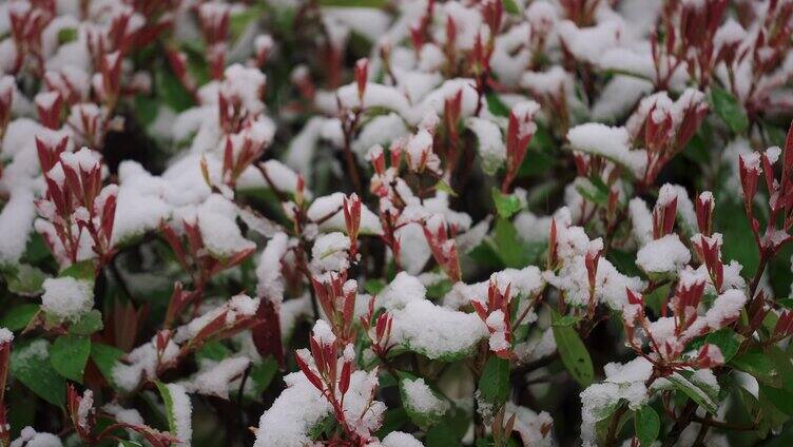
- Determine the additional camera distance of pixel (347, 105) over pixel (527, 294). In millimetres, please. Reply in plain English.
- Pixel (347, 105) sits deeper in the scene than pixel (527, 294), by 128mm.
- Determine the additional camera distance of pixel (778, 83) over the green leaf seen at (572, 351). In millimetres, please. Reply in plain English.
- Pixel (778, 83) sits deeper in the scene than the green leaf seen at (572, 351), by 147mm.
- Give me the range from the camera to pixel (22, 211). In millimetres, please. Reply in plain English.
- Pixel (22, 211) sits 911mm from the camera.
